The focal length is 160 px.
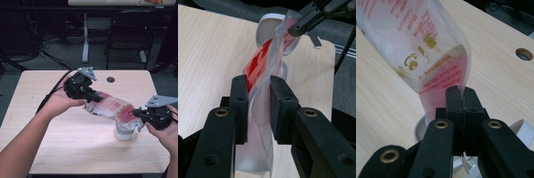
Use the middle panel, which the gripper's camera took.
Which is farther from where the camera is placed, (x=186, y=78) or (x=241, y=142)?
(x=186, y=78)

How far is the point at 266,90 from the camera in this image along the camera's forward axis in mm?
103

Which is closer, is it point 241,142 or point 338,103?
point 241,142

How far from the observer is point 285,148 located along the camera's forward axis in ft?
1.130

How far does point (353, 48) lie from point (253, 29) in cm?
112.8

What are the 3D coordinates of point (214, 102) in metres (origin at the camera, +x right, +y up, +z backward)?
(-0.121, -0.030, -0.361)

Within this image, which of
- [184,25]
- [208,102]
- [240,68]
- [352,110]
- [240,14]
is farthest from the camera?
[240,14]

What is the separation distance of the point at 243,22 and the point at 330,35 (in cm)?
109.0

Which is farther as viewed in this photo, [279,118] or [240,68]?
[240,68]

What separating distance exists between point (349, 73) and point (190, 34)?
1.143m

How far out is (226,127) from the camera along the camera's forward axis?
0.212 ft

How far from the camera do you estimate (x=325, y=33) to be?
4.499 ft

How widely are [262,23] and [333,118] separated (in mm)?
349

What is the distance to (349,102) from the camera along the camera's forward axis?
114.2 cm

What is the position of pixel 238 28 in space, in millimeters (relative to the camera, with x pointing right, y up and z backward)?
(-85, 178, -466)

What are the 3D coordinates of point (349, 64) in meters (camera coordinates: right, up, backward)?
(0.605, 0.185, -1.278)

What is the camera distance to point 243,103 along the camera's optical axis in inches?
3.20

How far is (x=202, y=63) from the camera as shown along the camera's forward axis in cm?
39.8

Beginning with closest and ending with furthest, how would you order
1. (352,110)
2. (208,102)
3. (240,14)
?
(208,102), (352,110), (240,14)

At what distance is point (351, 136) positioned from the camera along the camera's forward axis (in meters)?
0.450

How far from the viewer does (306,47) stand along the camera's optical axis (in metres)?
0.471

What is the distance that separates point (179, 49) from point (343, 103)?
3.450 feet

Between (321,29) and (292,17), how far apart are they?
131.6cm
